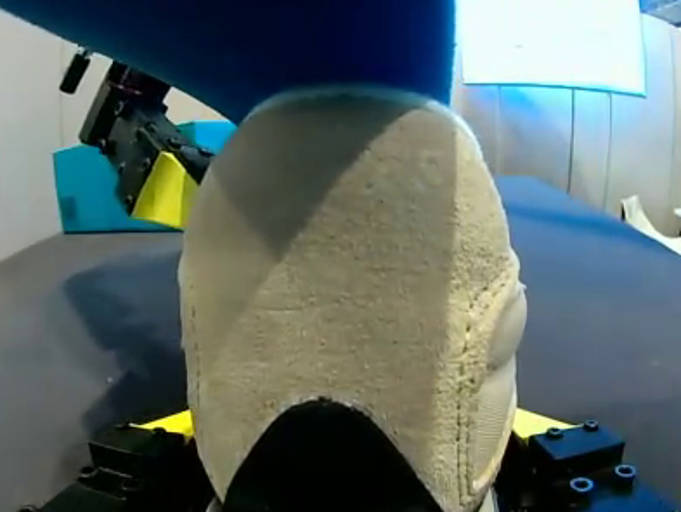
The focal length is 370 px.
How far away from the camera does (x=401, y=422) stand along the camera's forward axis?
57mm

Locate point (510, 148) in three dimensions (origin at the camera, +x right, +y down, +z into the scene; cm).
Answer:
(104.4, -67.6, 203.4)

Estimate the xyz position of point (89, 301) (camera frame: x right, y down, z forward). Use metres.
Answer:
(-0.214, 0.036, 0.257)

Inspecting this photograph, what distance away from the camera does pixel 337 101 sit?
0.222 feet

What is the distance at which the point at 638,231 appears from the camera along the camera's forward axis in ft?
1.386

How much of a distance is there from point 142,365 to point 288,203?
0.173 metres

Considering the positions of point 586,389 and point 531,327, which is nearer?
point 586,389

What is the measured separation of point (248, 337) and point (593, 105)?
2401mm

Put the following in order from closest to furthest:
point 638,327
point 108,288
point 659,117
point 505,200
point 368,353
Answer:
1. point 368,353
2. point 638,327
3. point 108,288
4. point 505,200
5. point 659,117

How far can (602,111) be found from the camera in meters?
1.659

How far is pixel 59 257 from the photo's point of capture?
373 millimetres

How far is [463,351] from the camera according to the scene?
5.9cm

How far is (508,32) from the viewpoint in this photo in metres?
1.567

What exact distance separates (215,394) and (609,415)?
0.168 m

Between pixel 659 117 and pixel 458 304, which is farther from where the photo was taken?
pixel 659 117

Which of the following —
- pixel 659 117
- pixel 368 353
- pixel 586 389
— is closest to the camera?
pixel 368 353

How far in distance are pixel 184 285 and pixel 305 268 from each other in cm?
2.8

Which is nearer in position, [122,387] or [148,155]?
[122,387]

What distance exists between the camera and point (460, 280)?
0.196 feet

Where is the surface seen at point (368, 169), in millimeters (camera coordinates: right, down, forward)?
(5, -14, 60)

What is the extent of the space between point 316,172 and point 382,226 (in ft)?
0.047

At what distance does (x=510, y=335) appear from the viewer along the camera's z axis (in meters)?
0.064

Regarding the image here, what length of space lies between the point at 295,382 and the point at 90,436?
13.9 centimetres
